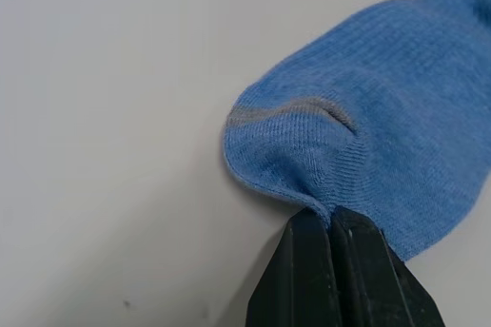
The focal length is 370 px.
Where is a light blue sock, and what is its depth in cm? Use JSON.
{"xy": [386, 122], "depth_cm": 11.2}
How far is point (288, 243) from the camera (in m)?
0.073
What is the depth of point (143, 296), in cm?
8.8
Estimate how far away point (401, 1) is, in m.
0.140
